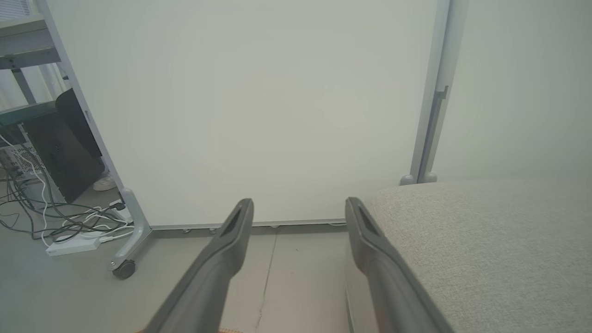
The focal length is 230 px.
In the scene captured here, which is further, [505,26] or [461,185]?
[505,26]

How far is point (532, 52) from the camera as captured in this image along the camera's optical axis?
1.826 feet

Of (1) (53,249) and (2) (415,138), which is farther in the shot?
(1) (53,249)

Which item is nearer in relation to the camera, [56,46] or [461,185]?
[461,185]

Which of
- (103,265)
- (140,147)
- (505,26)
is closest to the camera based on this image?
(505,26)

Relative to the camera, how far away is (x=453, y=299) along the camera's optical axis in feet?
0.778

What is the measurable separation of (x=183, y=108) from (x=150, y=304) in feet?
1.901

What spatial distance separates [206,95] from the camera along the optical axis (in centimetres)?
62.8

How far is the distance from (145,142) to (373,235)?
80.1cm

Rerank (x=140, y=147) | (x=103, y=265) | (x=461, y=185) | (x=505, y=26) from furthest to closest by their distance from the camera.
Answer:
(x=103, y=265) > (x=140, y=147) > (x=505, y=26) > (x=461, y=185)

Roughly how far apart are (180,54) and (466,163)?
903 millimetres

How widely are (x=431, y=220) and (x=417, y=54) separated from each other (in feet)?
1.545

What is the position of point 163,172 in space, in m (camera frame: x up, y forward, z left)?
(0.043, 0.745, 0.440)

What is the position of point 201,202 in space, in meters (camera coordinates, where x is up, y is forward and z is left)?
(-0.062, 0.802, 0.337)

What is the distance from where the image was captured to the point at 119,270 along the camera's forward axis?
0.716 meters

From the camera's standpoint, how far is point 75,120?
3.885 ft

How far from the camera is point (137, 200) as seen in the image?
802 mm

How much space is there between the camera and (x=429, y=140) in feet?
2.256

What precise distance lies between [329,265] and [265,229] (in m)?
0.308

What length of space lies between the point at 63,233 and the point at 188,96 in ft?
3.072

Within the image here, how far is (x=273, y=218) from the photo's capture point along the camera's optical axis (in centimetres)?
83.1

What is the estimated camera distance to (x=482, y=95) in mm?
620

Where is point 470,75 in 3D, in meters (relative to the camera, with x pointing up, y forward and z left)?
(0.299, 0.597, -0.471)
